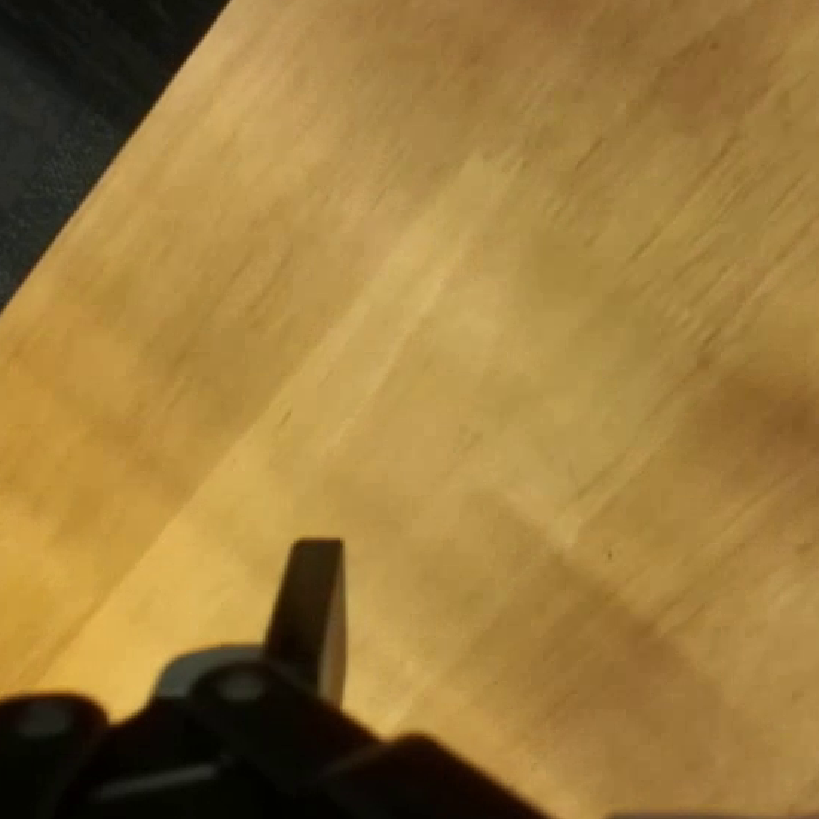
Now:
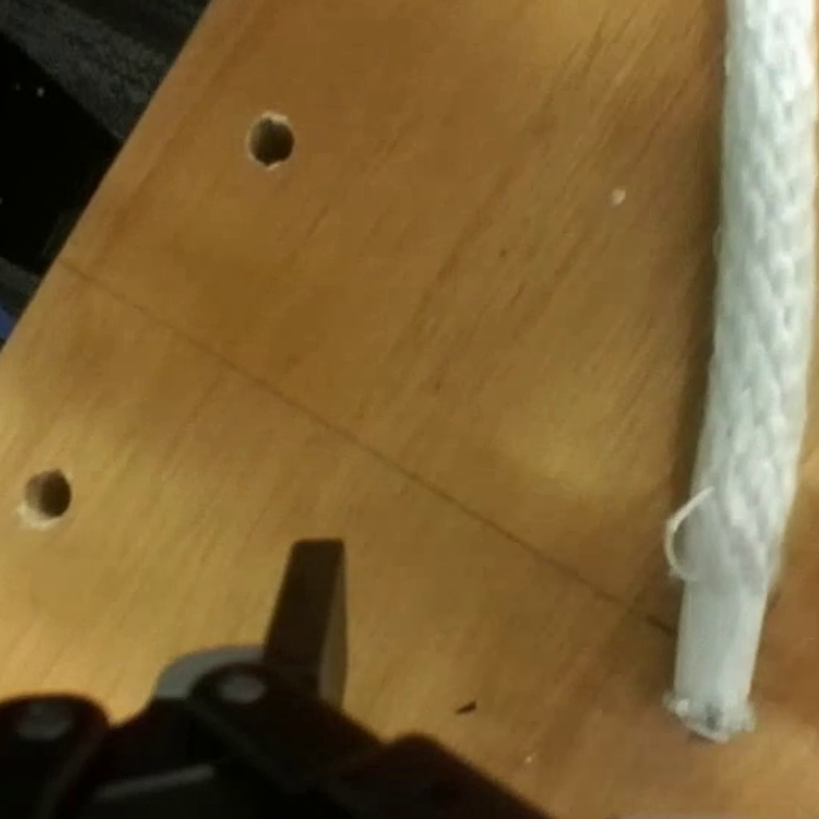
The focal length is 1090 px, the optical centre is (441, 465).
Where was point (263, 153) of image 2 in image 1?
out of view
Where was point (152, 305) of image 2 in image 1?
out of view
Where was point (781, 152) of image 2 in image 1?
out of view
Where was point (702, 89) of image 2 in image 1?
out of view
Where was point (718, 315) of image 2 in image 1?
out of view
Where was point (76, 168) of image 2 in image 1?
out of view
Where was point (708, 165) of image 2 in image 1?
out of view
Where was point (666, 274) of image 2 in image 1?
out of view
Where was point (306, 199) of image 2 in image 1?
out of view
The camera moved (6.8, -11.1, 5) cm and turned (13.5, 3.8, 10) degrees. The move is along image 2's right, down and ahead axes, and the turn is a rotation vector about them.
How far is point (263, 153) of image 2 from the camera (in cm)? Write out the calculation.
Match in image 1: out of view, so can't triangulate
Depth ≈ 21.4 cm
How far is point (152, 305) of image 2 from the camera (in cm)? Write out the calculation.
Match in image 1: out of view, so can't triangulate
Depth ≈ 21.1 cm
